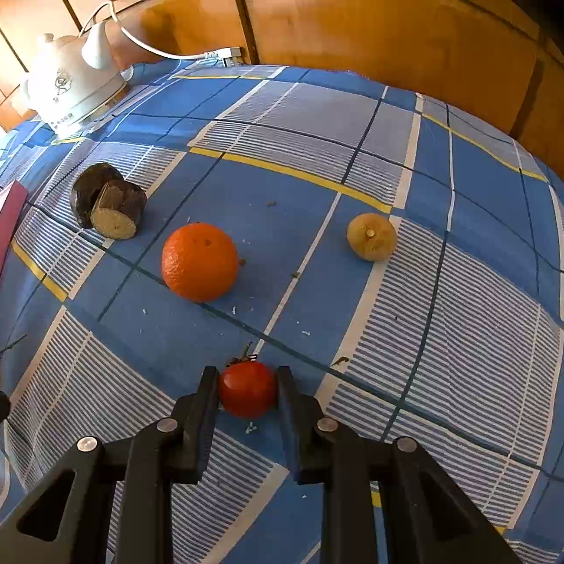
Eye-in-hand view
To put a marker next to the small yellow-brown fruit at (x=371, y=235) on the side nearest the tomato at (x=246, y=384), should it go on the left or right of the small yellow-brown fruit at (x=371, y=235) in the photo? Left
If I nudge the small yellow-brown fruit at (x=371, y=235) away from the orange at (x=200, y=257), which way does it travel in the photo, left or right? Right
